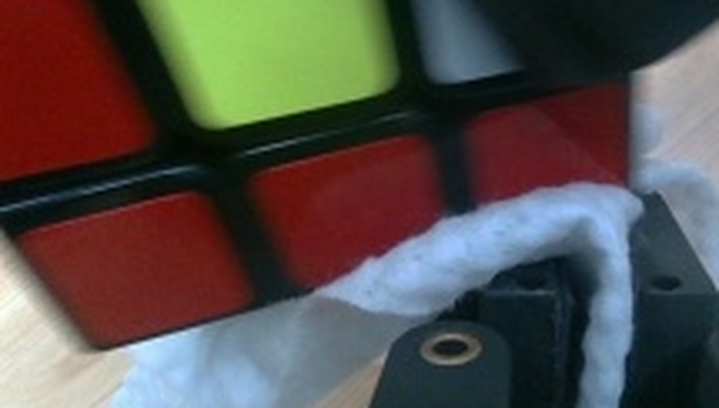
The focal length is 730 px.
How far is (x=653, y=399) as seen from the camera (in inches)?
3.41

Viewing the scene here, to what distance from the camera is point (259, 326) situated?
0.14 m

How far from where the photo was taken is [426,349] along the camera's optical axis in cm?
8.4

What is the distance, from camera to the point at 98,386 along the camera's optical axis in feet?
0.60

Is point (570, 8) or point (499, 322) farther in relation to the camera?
point (499, 322)

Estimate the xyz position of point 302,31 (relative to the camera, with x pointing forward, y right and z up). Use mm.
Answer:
(47, -3, 11)

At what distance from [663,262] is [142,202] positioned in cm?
6.6

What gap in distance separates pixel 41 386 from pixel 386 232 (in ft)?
0.51

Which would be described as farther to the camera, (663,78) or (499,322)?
(663,78)

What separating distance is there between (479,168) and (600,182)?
0.037 feet

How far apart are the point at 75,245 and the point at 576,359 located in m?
0.06

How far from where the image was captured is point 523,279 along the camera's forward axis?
94 mm

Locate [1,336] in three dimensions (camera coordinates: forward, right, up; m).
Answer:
(0.200, -0.087, -0.033)

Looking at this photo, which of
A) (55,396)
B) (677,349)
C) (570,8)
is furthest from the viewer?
(55,396)

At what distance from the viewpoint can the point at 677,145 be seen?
17.7 centimetres

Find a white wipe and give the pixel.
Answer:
(526,249)

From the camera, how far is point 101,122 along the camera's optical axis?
50mm

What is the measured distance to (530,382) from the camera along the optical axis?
91 millimetres
